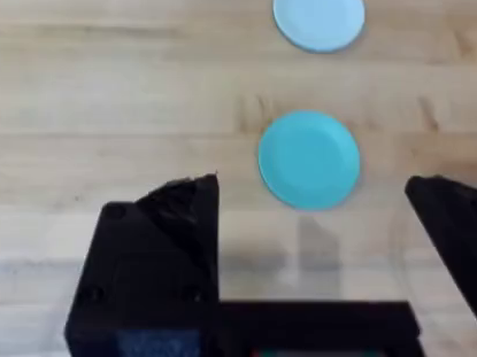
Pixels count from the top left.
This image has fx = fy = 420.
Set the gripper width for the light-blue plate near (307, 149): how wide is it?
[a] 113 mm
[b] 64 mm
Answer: [a] 113 mm
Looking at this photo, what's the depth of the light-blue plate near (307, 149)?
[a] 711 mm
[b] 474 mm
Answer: [b] 474 mm
